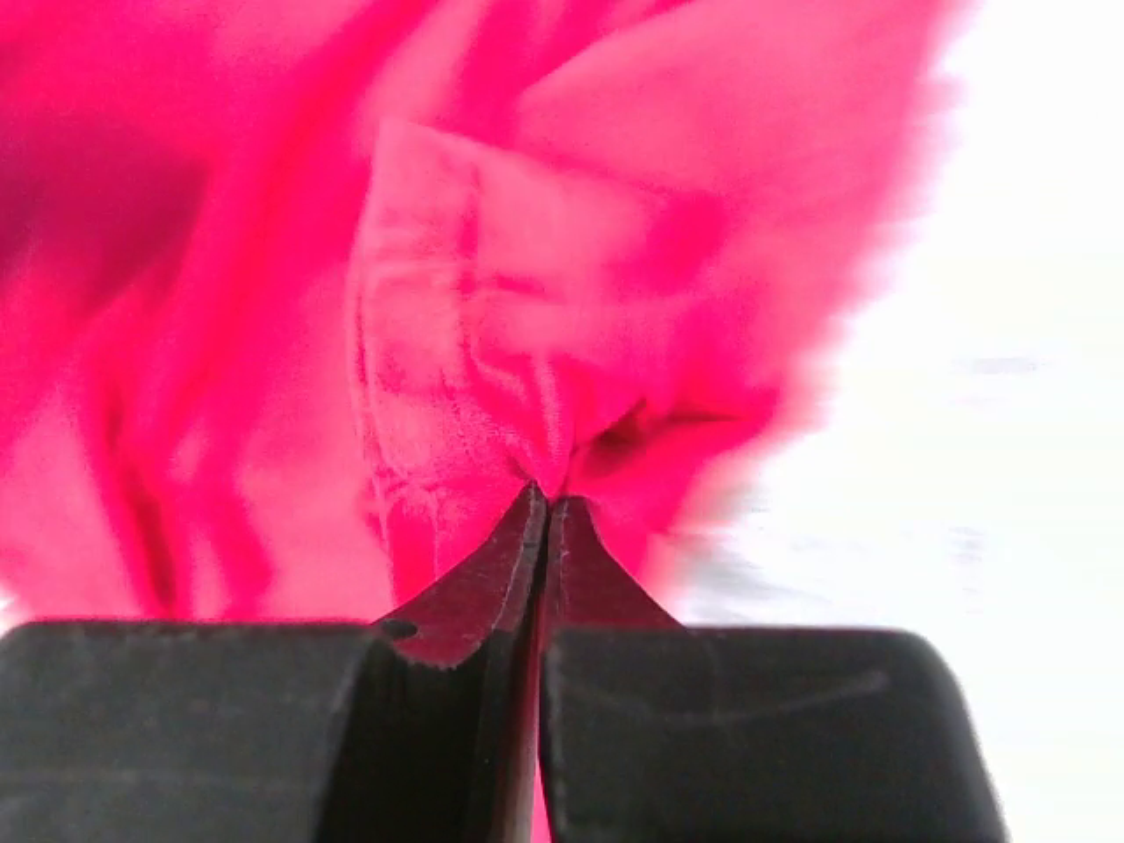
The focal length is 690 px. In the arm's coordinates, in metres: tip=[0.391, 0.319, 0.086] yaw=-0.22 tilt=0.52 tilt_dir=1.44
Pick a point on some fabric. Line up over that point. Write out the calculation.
Fabric: pixel (357, 267)
Going straight down, the gripper lands at: (564, 439)
Error right in the image ≈ -0.059 m
Error up in the image ≈ 0.041 m
Image right, in the arm's axes = (cos(yaw), sin(yaw)) = (cos(-0.22), sin(-0.22)) = (0.976, -0.218)
Image up, in the arm's axes = (-sin(yaw), cos(yaw)) = (0.218, 0.976)
Move = error right × image right + error up × image up = -0.059 × (0.976, -0.218) + 0.041 × (0.218, 0.976) = (-0.049, 0.053) m
Goal = tip + move = (0.391, 0.319) + (-0.049, 0.053) = (0.342, 0.372) m
Length of the move = √((-0.049)² + 0.053²) = 0.072 m
Lined up to begin with (within 0.02 m)? 0.072 ≥ 0.02, so no
